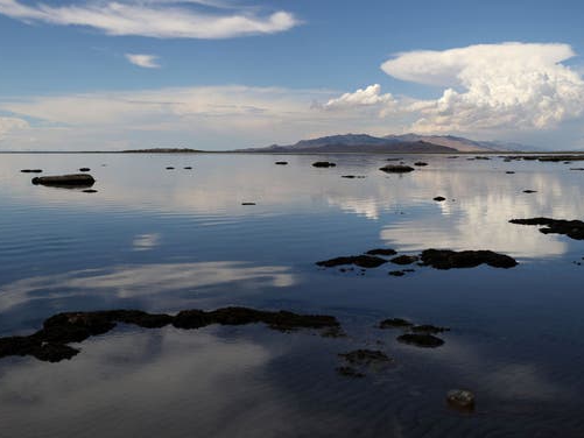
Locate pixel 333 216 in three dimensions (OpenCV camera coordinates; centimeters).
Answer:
(368, -24, 4322)

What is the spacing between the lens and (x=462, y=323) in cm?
1636

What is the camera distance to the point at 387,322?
1658 cm

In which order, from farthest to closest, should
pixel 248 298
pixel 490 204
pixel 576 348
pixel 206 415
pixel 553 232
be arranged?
pixel 490 204 → pixel 553 232 → pixel 248 298 → pixel 576 348 → pixel 206 415

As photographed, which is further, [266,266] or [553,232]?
[553,232]

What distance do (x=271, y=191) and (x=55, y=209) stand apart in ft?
91.8

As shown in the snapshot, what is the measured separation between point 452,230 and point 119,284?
76.8ft

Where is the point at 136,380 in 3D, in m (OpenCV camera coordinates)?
(-3.88, 4.06, 12.84)

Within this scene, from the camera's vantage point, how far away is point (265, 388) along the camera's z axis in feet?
40.1

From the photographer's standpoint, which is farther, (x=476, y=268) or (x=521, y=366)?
(x=476, y=268)

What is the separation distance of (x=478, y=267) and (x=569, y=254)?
6.74 metres

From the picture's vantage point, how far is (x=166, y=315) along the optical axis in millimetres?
17530

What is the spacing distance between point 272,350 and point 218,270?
10179 mm

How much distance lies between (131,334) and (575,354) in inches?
520

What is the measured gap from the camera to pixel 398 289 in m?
20.5

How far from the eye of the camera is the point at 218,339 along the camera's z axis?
15474 millimetres

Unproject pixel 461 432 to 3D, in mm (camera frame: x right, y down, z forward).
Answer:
(3443, 4359, 9940)

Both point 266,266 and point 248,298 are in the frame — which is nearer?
point 248,298

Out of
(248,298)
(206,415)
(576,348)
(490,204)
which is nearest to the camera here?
(206,415)

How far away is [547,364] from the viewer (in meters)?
13.0

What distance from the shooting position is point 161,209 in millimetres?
49213

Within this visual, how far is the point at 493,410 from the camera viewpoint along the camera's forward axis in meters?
10.7

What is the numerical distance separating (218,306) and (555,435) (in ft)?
39.7
